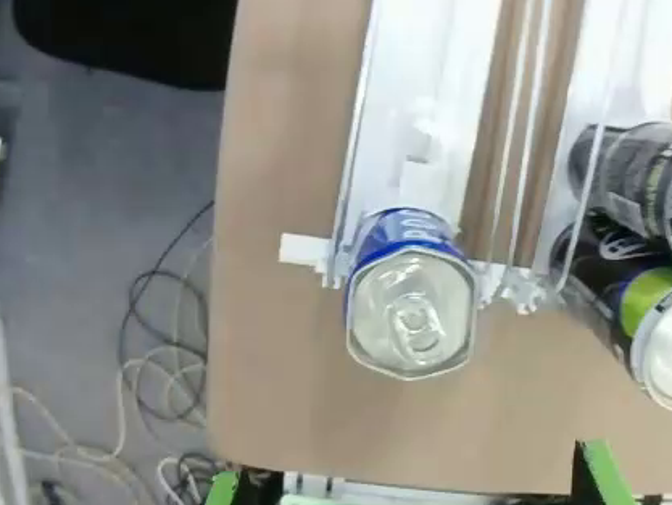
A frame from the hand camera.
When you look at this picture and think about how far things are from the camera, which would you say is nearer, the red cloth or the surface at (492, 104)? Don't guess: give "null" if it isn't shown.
null

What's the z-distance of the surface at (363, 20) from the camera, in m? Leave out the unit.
0.319

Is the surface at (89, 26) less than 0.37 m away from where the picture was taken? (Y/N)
N

